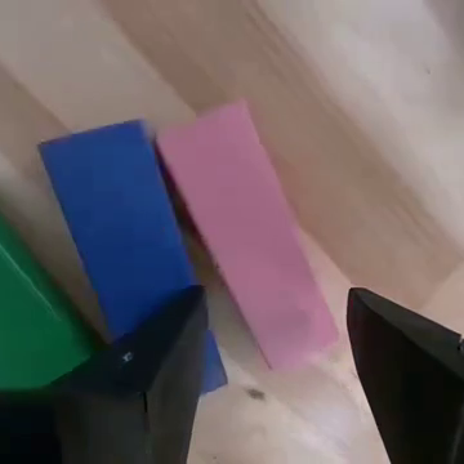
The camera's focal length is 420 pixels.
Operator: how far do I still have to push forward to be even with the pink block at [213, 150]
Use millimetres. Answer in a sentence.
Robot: The axial distance from the jaws to the pink block at [213, 150] is 8 mm.
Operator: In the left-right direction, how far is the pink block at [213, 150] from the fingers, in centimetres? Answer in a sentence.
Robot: Seen from the wrist camera, the pink block at [213, 150] is offset from the fingertips by 1.9 cm left.
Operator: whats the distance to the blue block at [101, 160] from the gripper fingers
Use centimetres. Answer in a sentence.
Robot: The blue block at [101, 160] is located 5.8 cm from the end effector's fingertips.
